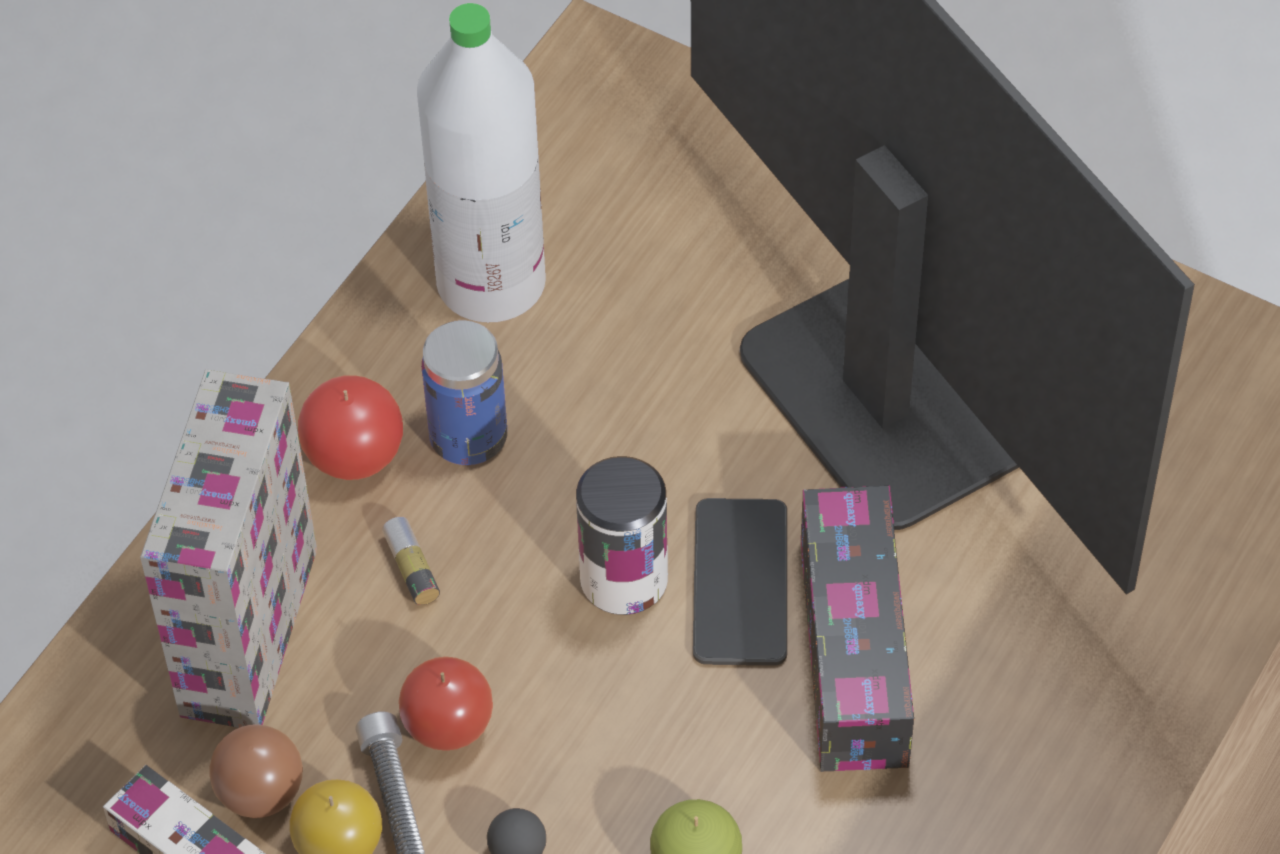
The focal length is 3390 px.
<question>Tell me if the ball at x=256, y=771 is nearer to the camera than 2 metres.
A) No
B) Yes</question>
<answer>A) No</answer>
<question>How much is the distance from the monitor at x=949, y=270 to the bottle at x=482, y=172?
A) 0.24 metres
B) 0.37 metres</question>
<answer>B) 0.37 metres</answer>
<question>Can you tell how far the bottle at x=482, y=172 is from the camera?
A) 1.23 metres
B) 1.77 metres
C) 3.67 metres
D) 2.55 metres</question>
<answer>D) 2.55 metres</answer>
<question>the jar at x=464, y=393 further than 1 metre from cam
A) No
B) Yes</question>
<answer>B) Yes</answer>
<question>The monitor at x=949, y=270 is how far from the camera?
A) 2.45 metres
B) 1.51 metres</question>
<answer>A) 2.45 metres</answer>
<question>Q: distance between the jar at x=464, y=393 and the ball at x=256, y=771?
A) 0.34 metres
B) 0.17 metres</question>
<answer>A) 0.34 metres</answer>
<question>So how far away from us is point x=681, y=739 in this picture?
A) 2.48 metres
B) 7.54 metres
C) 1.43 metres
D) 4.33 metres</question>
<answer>A) 2.48 metres</answer>
